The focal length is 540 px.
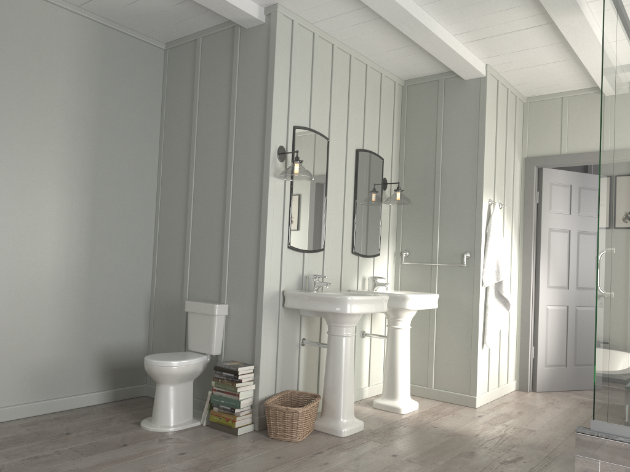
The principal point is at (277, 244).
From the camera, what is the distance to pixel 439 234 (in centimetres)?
462

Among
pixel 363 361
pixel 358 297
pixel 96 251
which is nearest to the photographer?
pixel 358 297

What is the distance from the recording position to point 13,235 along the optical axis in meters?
3.45

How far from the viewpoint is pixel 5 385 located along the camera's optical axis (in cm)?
342

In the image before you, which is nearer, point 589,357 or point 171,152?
point 171,152

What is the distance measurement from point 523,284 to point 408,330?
162 cm

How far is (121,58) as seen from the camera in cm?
403

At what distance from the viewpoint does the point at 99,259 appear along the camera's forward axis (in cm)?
392

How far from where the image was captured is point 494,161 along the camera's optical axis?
4.61 m

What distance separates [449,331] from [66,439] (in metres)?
3.01

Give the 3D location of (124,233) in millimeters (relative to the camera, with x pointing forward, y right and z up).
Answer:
(4069, -1140, 84)

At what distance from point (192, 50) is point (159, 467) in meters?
2.94

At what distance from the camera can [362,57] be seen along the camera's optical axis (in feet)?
14.3

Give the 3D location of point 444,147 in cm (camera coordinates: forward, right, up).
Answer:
(464, 143, 83)

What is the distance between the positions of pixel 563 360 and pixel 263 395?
128 inches

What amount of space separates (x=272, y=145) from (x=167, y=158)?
1.08 meters

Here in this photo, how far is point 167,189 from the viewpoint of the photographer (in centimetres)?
421

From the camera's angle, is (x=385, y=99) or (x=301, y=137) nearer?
(x=301, y=137)

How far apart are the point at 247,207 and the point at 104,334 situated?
142 cm

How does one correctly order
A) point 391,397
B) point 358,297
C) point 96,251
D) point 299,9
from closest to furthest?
1. point 358,297
2. point 299,9
3. point 96,251
4. point 391,397

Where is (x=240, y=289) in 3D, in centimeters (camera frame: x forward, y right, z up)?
(365, -24, -30)

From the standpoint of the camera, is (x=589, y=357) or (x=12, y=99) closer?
(x=12, y=99)

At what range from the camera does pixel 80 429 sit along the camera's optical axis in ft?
10.9
